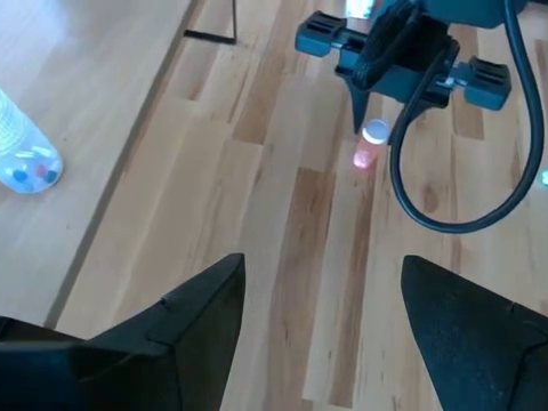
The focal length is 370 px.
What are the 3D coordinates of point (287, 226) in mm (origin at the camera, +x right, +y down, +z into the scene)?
(14, 22, 390)

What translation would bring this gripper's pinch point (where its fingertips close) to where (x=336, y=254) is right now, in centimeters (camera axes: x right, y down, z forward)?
(4.8, 3.0, 27.2)

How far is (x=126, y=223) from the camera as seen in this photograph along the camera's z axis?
0.38 metres

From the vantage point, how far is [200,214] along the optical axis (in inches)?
15.41

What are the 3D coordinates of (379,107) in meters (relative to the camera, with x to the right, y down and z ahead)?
(0.134, -0.123, 0.461)

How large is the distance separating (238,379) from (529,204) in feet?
1.23

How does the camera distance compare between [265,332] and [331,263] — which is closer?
[265,332]

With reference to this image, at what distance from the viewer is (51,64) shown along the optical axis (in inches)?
10.81

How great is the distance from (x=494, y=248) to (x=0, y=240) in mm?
434

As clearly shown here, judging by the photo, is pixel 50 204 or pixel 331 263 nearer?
pixel 50 204

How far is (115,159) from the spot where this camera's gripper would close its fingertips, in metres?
0.19

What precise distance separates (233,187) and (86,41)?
186 millimetres

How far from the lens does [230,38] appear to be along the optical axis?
0.50m

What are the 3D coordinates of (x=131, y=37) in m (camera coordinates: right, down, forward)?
(-0.109, -0.129, 0.291)

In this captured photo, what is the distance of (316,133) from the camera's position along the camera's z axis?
44.0cm

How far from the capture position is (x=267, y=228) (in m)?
0.39

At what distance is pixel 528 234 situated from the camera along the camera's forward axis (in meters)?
0.40

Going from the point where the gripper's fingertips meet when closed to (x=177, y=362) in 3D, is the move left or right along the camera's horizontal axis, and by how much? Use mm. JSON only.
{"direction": "left", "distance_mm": 32}

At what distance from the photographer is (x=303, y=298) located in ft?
1.19

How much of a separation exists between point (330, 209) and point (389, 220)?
66mm

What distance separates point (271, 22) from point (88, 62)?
31.4 cm

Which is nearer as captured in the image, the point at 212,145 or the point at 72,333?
the point at 72,333

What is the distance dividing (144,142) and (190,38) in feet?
0.56

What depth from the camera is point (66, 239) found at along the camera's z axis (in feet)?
0.72

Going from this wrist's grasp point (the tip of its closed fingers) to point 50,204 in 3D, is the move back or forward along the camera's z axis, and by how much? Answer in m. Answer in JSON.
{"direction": "forward", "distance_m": 0.120}

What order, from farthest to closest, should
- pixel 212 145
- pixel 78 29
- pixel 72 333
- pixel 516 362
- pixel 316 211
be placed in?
pixel 212 145 > pixel 316 211 > pixel 72 333 > pixel 78 29 > pixel 516 362

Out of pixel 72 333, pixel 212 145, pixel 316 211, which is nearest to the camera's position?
pixel 72 333
